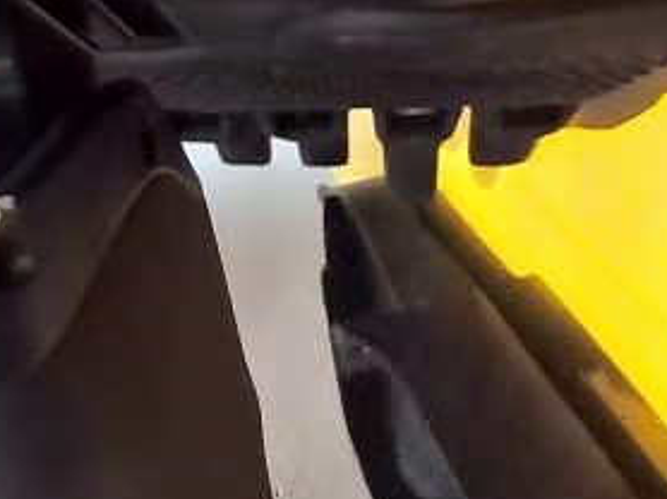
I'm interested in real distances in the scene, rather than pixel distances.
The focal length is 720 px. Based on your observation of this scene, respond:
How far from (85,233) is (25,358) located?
0.012 metres

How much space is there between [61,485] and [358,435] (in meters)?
0.081

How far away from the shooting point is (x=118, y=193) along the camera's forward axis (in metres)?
0.060

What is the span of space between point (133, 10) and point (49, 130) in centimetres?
1.5

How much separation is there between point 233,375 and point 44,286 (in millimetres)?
38

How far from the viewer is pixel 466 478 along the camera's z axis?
0.095 metres

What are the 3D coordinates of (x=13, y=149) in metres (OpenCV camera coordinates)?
(-0.027, -0.008, 0.060)

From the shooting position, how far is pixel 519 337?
11.2 cm

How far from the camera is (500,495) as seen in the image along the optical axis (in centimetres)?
9.4

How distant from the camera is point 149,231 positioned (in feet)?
0.211

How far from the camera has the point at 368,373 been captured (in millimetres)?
113

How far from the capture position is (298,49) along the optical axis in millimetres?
71

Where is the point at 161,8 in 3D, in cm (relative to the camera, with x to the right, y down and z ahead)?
(-1.5, -2.2, 6.4)

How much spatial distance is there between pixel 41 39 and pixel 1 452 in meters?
0.039

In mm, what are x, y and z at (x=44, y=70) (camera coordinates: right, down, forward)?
(-26, -16, 64)

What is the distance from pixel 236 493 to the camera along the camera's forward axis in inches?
3.02

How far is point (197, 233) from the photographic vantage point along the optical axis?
0.077m
